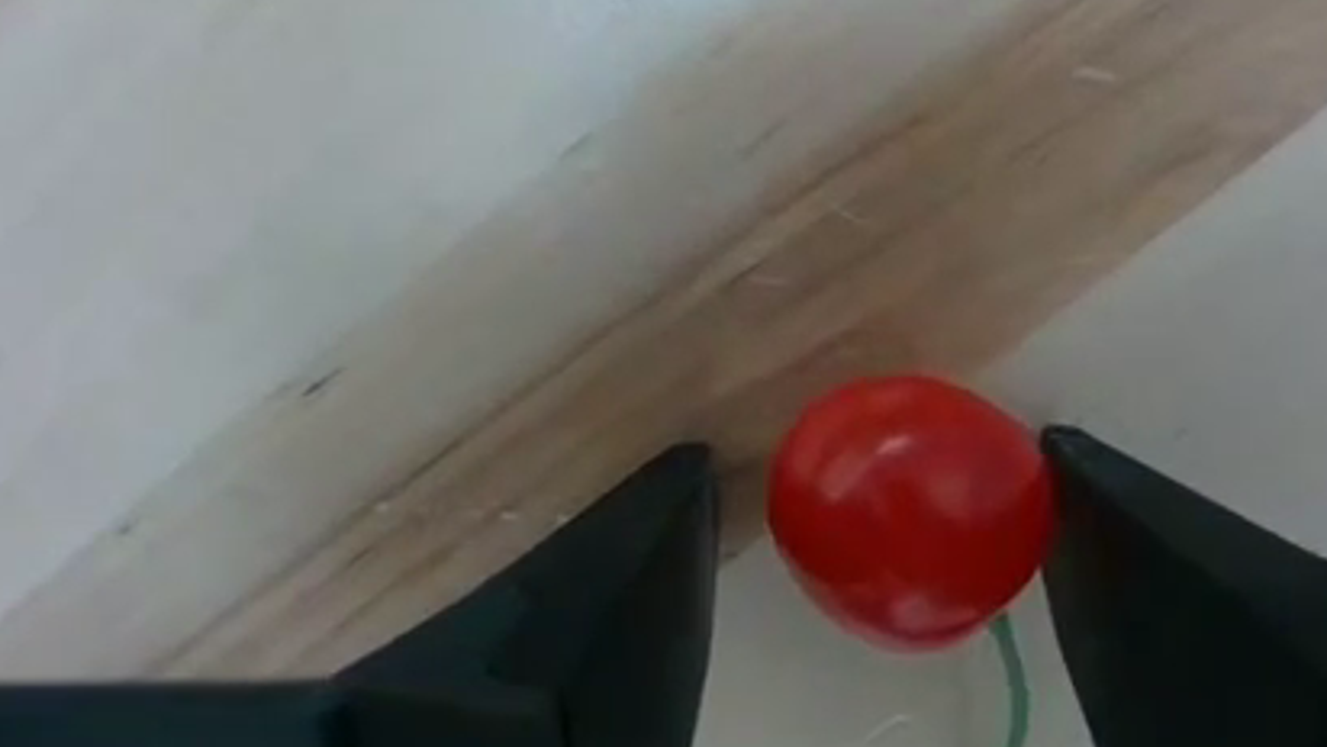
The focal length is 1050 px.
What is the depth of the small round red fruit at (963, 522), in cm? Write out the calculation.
Real size ≈ 2.3 cm
Endpoints: (864, 637), (1036, 440)
Size in pixels = √((1036 - 864)² + (637 - 440)²) = 262 px
Depth = focal length × real size / size in pixels = 1050 × 2.3 / 262 = 9.2 cm
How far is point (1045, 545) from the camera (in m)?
0.095
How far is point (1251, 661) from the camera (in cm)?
6.5
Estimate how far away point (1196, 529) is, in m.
0.079
